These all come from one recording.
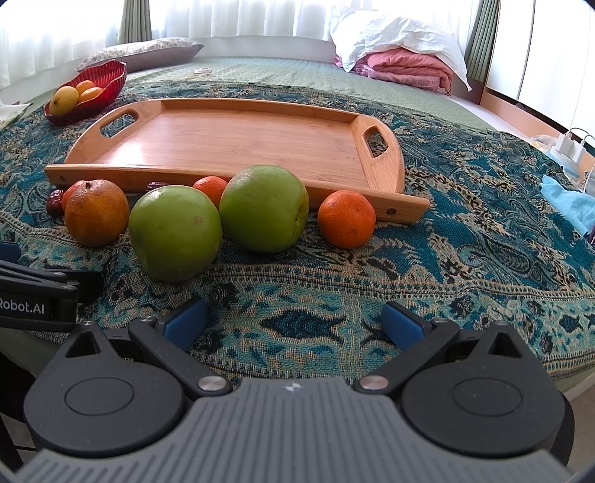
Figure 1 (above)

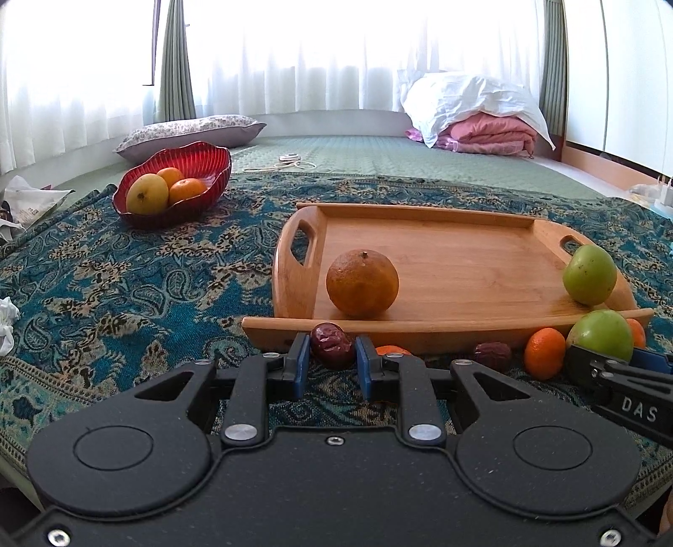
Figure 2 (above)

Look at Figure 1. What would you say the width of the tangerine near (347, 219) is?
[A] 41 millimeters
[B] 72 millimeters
[A]
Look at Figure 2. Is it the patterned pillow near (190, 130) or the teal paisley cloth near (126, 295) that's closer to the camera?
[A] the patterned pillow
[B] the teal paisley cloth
[B]
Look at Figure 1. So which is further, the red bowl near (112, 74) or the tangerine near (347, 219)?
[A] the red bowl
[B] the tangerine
[A]
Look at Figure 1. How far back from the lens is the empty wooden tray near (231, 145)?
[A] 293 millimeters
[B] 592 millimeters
[A]
